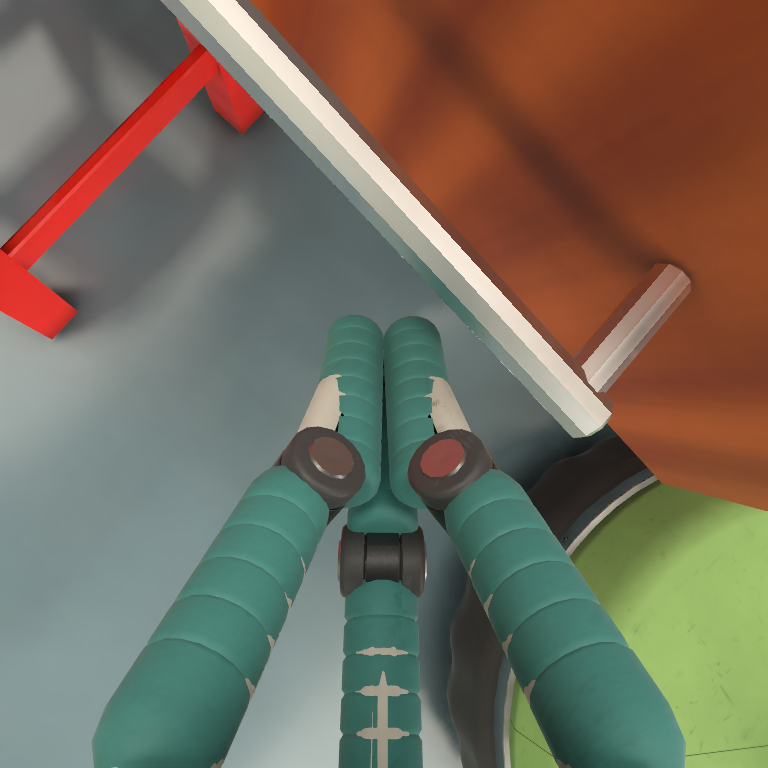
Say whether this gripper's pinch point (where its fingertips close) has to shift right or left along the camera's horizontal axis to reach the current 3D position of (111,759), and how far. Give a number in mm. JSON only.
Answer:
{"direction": "left", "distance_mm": 26}

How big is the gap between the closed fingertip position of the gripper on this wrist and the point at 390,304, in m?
0.563

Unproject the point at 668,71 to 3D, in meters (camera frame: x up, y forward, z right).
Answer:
(0.051, 0.091, 0.047)

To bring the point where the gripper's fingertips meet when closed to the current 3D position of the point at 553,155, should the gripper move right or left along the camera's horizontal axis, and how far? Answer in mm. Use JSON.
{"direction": "right", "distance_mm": 38}

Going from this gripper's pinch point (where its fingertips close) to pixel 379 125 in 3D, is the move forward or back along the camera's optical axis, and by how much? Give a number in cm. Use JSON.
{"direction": "forward", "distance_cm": 3.9}

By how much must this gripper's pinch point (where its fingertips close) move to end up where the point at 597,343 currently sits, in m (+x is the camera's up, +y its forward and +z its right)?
(0.007, -0.009, 0.047)

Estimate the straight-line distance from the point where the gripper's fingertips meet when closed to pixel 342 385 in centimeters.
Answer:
2.2

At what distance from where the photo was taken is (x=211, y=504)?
63.8cm

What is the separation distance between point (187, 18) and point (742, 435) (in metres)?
0.169

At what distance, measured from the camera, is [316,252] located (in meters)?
0.661

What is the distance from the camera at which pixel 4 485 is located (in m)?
0.585

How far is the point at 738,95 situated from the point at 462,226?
99 millimetres

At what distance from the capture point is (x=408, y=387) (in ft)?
0.362

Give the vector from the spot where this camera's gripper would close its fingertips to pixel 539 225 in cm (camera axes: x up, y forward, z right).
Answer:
(4.1, 1.9, 4.2)

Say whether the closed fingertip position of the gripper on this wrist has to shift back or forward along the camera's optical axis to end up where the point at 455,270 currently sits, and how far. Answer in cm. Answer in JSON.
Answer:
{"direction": "back", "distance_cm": 2.2}

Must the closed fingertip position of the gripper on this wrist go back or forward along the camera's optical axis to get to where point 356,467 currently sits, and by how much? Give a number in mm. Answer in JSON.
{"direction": "back", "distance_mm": 38}

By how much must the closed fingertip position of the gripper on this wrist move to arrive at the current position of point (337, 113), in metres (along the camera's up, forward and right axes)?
(0.048, -0.028, -0.008)

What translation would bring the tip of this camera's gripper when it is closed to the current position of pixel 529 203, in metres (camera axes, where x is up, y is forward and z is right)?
(0.045, 0.015, 0.038)

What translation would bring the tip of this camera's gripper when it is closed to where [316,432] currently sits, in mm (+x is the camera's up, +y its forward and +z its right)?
(-10, -38, -11)
